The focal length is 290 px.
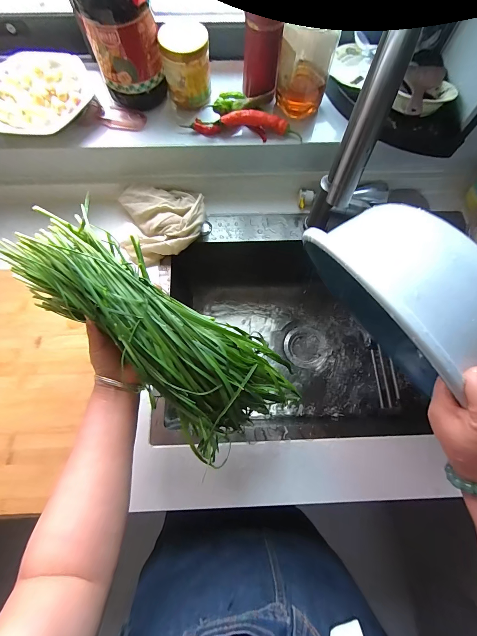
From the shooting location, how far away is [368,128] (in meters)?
0.249

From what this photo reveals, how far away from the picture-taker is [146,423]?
49.0 centimetres

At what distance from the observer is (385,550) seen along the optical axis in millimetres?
1167

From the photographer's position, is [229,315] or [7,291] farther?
[229,315]

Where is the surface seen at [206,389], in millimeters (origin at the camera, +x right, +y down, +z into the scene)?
(-35, 77, 318)

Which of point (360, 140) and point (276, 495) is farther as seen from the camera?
point (276, 495)

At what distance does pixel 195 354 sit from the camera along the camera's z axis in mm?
312

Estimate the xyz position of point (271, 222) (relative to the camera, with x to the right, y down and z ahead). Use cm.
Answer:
(7.1, -20.5, 63.2)

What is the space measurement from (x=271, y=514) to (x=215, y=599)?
0.979 feet

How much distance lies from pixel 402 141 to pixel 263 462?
65.9 centimetres

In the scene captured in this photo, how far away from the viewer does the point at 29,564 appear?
0.274 meters

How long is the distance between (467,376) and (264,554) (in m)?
0.362

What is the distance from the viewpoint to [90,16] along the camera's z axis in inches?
17.11

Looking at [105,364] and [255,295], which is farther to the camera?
[255,295]

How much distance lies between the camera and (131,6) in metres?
0.437

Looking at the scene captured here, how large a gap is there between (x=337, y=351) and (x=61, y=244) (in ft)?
2.067

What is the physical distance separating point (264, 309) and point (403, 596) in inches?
49.57

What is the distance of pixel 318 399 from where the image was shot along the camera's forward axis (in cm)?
70.8

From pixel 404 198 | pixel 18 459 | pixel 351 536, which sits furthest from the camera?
pixel 351 536

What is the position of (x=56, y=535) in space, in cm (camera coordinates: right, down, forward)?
(-17.6, 21.1, 28.5)

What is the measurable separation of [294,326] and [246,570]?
0.514 m

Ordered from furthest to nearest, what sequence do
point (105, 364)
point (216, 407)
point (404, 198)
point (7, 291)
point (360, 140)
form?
point (404, 198), point (7, 291), point (105, 364), point (216, 407), point (360, 140)

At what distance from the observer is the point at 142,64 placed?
497 mm
